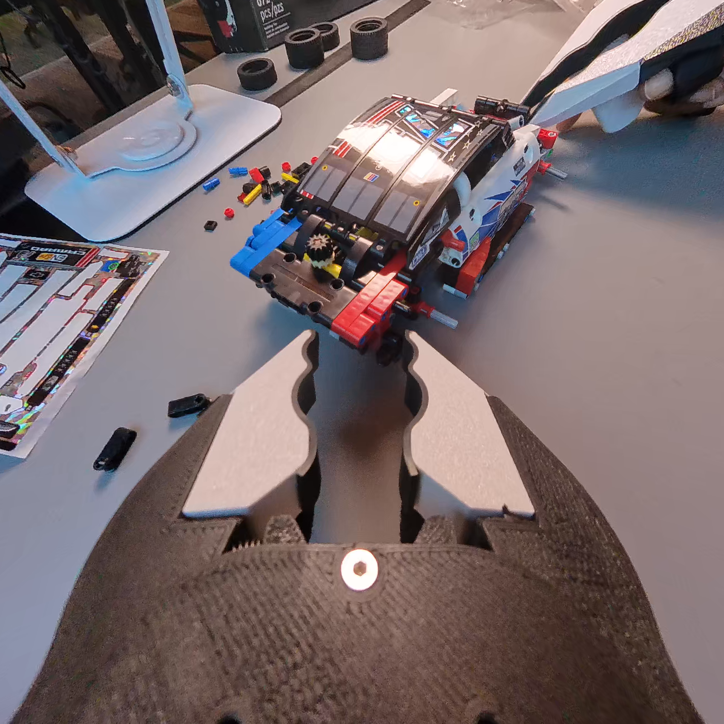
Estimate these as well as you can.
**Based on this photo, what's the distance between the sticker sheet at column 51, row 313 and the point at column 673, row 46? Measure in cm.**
43

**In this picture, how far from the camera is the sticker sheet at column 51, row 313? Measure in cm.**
22

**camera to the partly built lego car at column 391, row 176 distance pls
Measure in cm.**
15

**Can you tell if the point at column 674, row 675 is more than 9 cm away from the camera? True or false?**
false

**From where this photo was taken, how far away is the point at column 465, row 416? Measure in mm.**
87

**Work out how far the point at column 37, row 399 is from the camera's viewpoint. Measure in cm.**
19

